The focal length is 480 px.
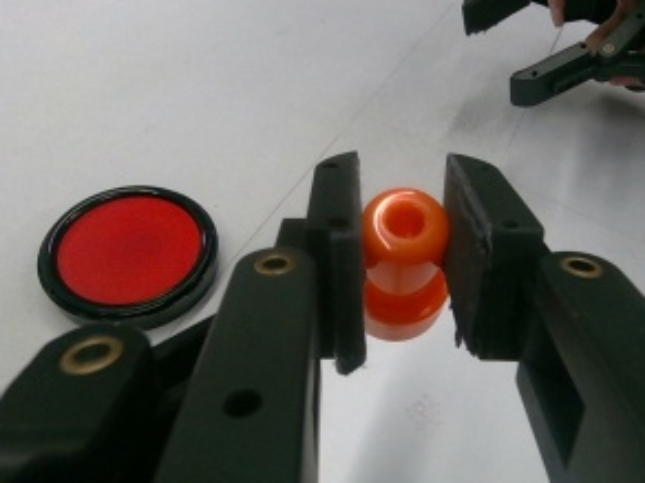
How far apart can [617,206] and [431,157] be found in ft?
0.379

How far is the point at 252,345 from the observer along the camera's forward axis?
0.203ft

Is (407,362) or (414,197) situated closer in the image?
(414,197)

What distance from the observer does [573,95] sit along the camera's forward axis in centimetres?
33.6

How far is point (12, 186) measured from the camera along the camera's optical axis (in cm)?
23.6

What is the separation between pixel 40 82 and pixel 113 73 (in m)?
0.038

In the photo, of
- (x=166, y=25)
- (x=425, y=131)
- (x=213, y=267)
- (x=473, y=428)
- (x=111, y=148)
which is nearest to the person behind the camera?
(x=473, y=428)

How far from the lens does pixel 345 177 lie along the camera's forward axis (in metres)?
0.100

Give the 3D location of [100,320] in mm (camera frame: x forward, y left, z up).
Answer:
(188, 83, -30)

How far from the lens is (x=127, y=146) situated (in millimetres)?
259

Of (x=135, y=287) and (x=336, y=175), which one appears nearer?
(x=336, y=175)

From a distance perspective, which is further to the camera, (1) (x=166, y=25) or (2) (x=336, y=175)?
(1) (x=166, y=25)

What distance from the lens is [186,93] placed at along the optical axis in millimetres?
290

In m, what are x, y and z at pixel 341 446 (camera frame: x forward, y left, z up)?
(0.177, -0.007, -0.076)

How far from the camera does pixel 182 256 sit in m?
0.207

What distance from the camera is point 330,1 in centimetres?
37.8

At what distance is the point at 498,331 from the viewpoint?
0.086 metres

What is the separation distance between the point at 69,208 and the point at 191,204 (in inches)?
2.27

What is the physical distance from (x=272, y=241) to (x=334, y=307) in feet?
0.488

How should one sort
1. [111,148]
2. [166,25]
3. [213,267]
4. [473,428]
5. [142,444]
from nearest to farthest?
[142,444] < [473,428] < [213,267] < [111,148] < [166,25]

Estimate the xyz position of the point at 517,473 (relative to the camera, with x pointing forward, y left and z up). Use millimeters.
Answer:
(175, -75, -88)

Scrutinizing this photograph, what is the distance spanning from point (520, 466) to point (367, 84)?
9.43 inches

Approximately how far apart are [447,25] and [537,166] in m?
0.161
